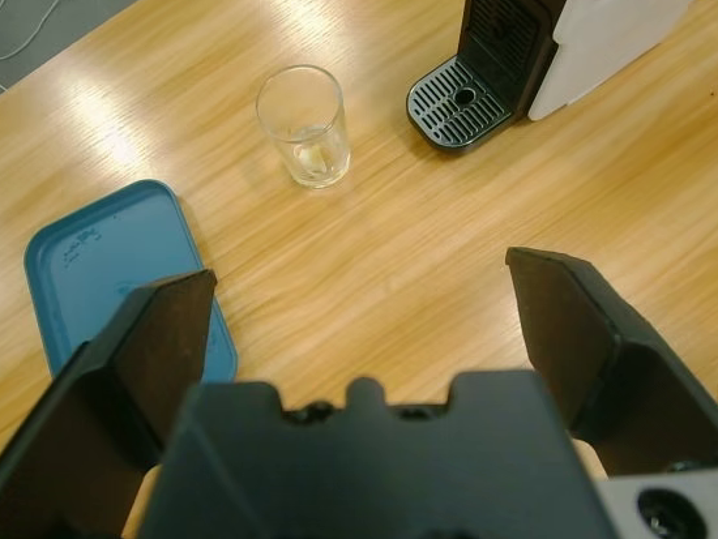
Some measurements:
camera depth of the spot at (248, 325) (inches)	14.4
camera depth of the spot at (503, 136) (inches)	15.3
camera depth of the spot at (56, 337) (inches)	14.8
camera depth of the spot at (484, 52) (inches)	13.8
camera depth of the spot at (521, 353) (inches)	13.1
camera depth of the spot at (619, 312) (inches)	3.1
